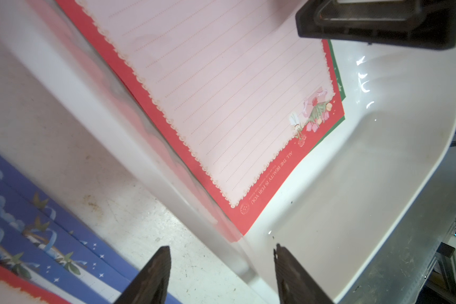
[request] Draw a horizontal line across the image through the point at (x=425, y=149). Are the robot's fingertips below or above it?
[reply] The robot's fingertips appear below the point at (x=425, y=149) in the image.
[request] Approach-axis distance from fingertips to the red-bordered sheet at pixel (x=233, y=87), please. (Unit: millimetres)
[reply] Still 87 millimeters.
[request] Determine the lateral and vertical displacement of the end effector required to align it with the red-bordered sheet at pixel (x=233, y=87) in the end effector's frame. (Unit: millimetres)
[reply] Translate 10 millimeters right and 70 millimeters up.
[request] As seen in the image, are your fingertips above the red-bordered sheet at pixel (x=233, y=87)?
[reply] No.
